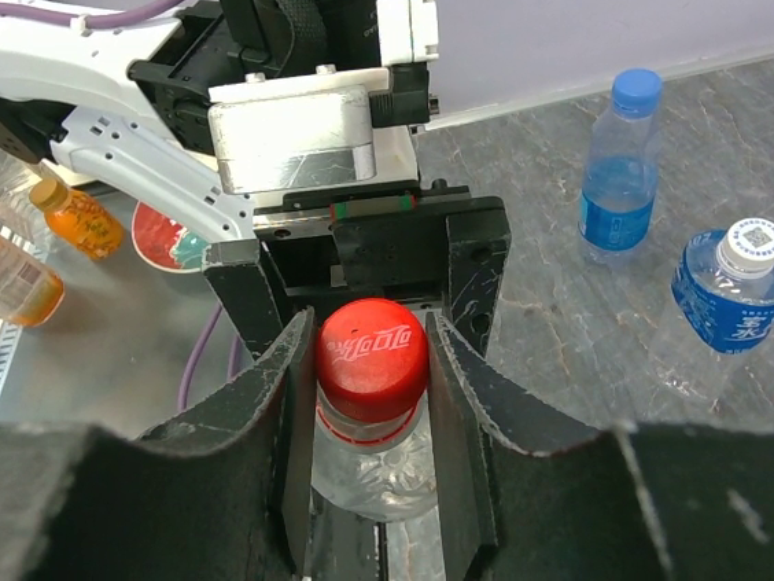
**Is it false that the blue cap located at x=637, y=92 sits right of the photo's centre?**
no

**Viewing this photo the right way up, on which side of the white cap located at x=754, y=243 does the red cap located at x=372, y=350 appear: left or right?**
left

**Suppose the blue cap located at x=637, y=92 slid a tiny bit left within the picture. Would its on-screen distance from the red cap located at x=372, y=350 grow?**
no

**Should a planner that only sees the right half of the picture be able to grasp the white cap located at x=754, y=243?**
yes

